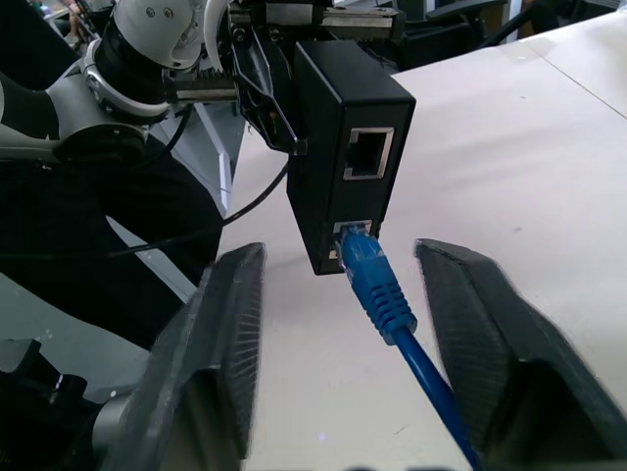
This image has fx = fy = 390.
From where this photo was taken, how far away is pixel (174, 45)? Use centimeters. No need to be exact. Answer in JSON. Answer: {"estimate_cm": 23}
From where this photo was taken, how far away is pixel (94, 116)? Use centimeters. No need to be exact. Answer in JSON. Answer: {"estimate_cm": 28}
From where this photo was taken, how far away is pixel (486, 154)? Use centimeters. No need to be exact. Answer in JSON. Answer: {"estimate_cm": 35}
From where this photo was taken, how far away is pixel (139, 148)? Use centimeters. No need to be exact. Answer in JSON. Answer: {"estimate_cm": 32}
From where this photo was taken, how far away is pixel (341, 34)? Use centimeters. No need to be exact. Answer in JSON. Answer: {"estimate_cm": 15}
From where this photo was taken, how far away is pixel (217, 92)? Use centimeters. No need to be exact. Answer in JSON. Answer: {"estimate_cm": 16}
